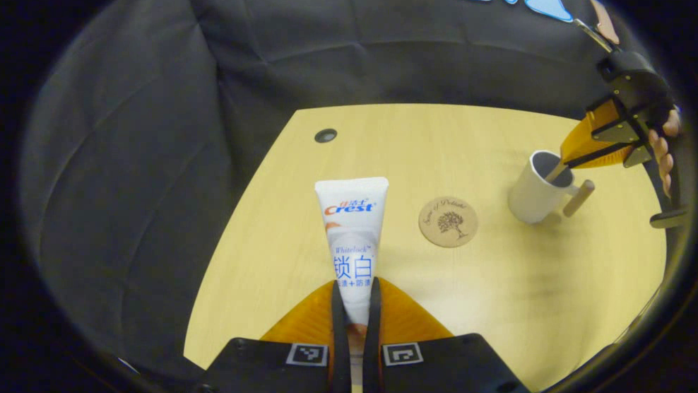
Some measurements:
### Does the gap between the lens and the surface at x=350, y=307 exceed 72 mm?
Yes

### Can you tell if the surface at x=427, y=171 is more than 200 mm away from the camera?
Yes

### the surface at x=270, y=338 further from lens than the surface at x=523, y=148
No

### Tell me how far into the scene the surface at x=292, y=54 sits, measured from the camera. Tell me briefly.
About 625 mm.

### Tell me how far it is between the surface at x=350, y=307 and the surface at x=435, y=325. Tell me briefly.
51 mm or so.

